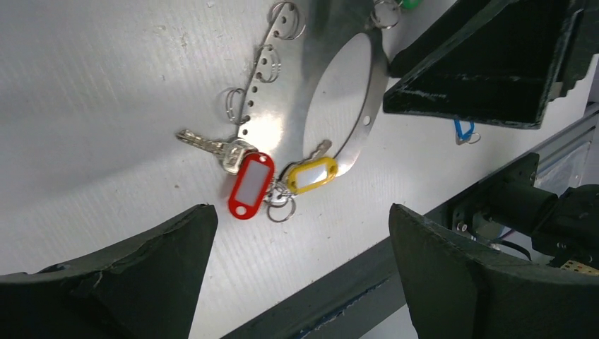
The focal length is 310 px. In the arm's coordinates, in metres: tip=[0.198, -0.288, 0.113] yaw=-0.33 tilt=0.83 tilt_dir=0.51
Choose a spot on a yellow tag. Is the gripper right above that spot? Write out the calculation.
Yellow tag: pixel (311, 174)
Where the gripper would land: (233, 171)
Error right in the picture: about 0.062 m
Error up in the picture: about -0.012 m
Picture right, in the arm's axes = (cos(yaw), sin(yaw)) = (cos(-0.33), sin(-0.33)) = (0.946, -0.324)
Picture up, in the arm's axes = (-sin(yaw), cos(yaw)) = (0.324, 0.946)
Move = error right * picture right + error up * picture up = 0.062 * (0.946, -0.324) + (-0.012) * (0.324, 0.946) = (0.055, -0.031) m
Goal = tip + move = (0.198, -0.288) + (0.055, -0.031) = (0.253, -0.319) m
Length of the move = sqrt(0.055^2 + (-0.031)^2) = 0.063 m
Lined up (within 0.02 m)? 0.063 >= 0.02, so no
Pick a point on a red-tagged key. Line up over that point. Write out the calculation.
Red-tagged key: pixel (256, 171)
Where the gripper would land: (233, 171)
Error right in the picture: about 0.014 m
Error up in the picture: about -0.001 m
Picture right, in the arm's axes = (cos(yaw), sin(yaw)) = (cos(-0.33), sin(-0.33)) = (0.946, -0.324)
Picture up, in the arm's axes = (-sin(yaw), cos(yaw)) = (0.324, 0.946)
Move = error right * picture right + error up * picture up = 0.014 * (0.946, -0.324) + (-0.001) * (0.324, 0.946) = (0.013, -0.005) m
Goal = tip + move = (0.198, -0.288) + (0.013, -0.005) = (0.211, -0.293) m
Length of the move = sqrt(0.013^2 + (-0.005)^2) = 0.014 m
Lined up before moving (within 0.02 m)? 0.014 < 0.02, so yes
